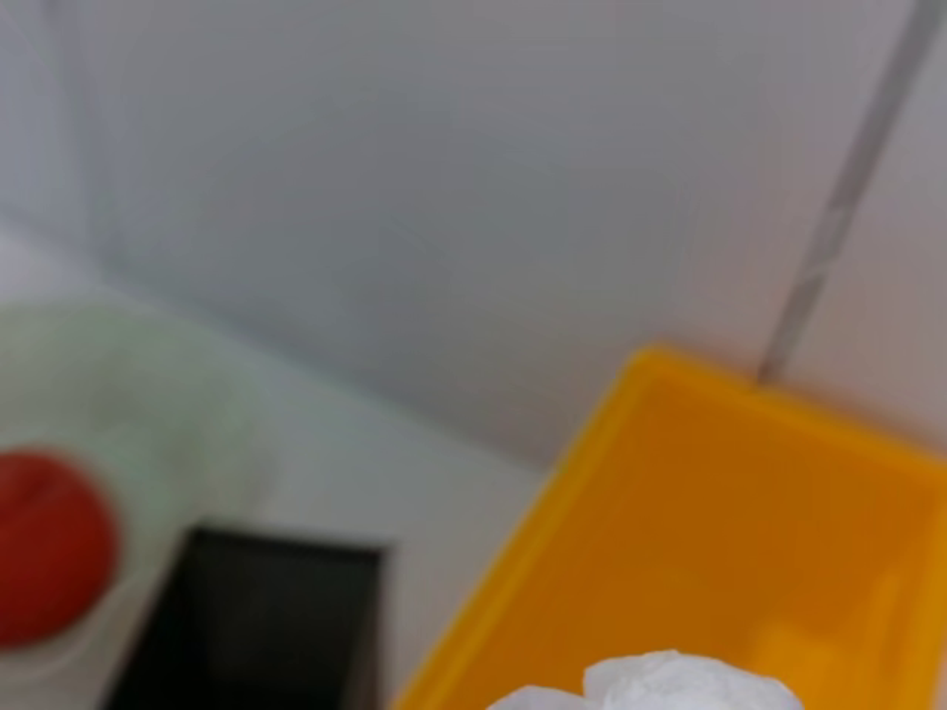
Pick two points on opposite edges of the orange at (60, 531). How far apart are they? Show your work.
Physical span ≈ 7.2 cm
Edges: (60, 460), (60, 632)
Span in the image = 632 − 460 = 172 px
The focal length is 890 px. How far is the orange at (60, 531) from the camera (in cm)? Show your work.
Depth = focal length × physical span ÷ span in the image = 890 × 7.2 ÷ 172 = 37.3 cm
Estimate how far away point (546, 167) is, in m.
0.396
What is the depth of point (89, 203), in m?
0.591
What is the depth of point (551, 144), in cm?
38.8
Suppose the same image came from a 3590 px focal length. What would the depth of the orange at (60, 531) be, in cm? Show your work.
Depth = focal length × physical span ÷ span in the image = 3590 × 7.2 ÷ 172 = 150.3 cm
